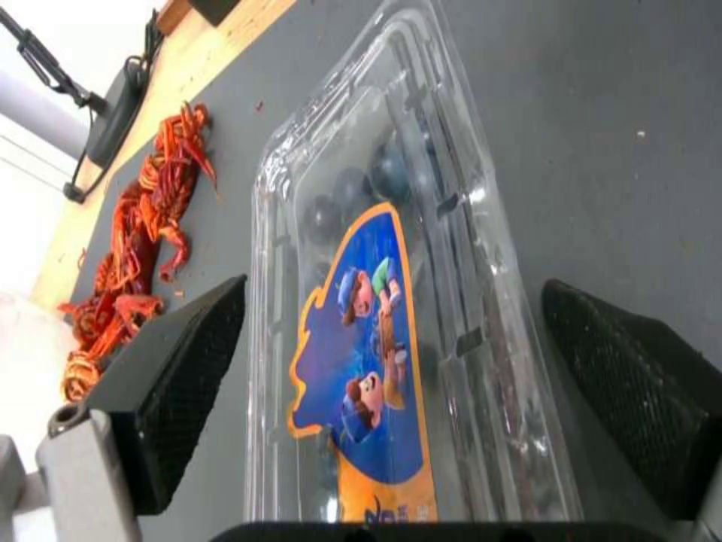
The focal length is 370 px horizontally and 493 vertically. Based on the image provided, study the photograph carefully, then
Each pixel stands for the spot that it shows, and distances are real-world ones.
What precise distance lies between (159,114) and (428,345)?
0.499 m

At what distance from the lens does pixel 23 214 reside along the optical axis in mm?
753

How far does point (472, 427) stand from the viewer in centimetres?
12.0

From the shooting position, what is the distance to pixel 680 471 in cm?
7.2

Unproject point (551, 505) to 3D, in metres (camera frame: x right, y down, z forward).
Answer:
(0.055, 0.050, 0.105)

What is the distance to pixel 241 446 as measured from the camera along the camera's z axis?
19.4 centimetres

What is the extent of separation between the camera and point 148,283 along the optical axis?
1.057 ft

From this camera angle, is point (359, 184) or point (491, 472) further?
point (359, 184)

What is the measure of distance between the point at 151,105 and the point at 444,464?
0.576 m

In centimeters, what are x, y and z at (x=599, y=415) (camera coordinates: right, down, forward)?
(6.3, 2.8, 9.6)

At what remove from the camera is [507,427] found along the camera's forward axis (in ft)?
0.376

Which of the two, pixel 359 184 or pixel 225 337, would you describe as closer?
pixel 225 337

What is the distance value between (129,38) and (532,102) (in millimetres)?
783

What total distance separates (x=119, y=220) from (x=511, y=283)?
364 millimetres

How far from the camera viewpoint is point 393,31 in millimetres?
214

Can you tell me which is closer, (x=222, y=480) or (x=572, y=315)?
(x=572, y=315)

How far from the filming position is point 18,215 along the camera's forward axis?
2.454ft
